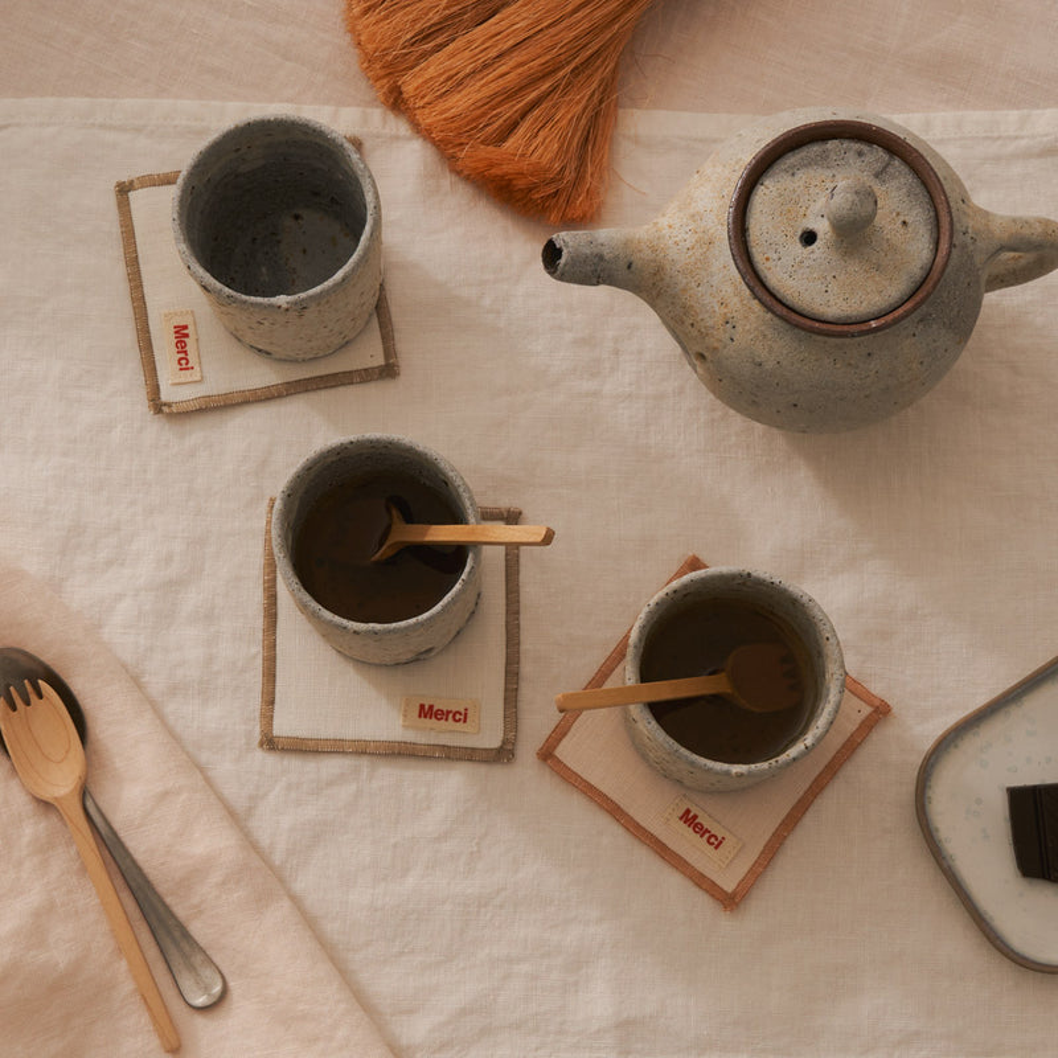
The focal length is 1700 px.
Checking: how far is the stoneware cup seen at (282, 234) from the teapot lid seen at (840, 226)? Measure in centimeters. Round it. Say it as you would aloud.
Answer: twenty-four centimetres
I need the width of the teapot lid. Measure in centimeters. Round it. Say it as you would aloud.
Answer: eight centimetres
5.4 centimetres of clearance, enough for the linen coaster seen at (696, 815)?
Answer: no
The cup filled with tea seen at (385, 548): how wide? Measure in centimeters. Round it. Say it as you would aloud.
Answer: eight centimetres
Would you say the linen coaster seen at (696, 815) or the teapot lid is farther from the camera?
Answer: the linen coaster
